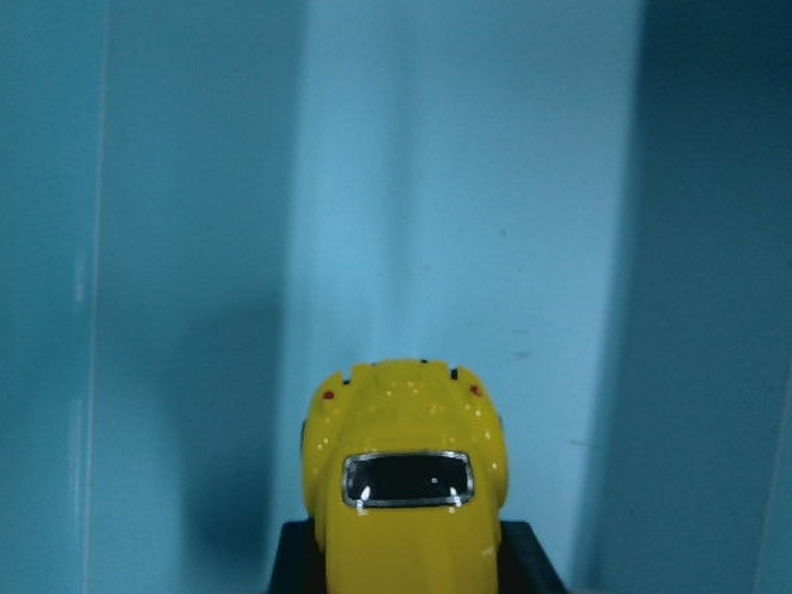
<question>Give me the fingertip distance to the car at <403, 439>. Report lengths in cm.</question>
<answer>Around 3.7 centimetres</answer>
